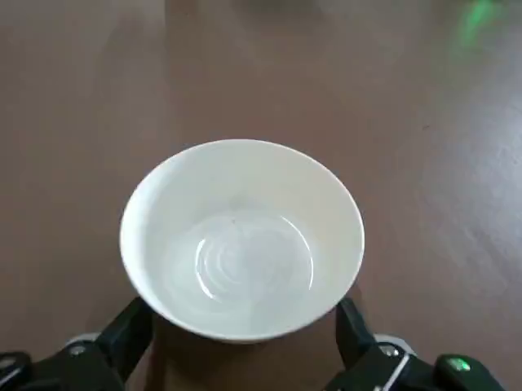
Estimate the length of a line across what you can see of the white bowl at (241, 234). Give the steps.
True size: about 10.7 cm
Edge pixels: (125, 211), (358, 269)
Size in pixels = sqrt((358 - 125)^2 + (269 - 211)^2) = 240 px
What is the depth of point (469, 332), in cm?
17.7
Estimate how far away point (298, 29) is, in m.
0.413
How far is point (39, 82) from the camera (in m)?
0.292
